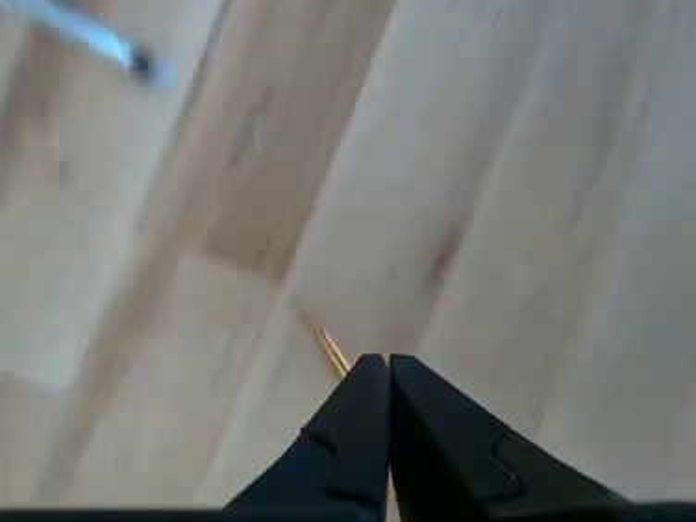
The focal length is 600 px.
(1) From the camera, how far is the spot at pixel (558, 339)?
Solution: 7.2 inches.
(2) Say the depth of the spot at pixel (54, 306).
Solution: 6.3 inches.
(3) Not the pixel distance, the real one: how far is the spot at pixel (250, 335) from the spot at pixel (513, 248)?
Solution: 3.2 inches.
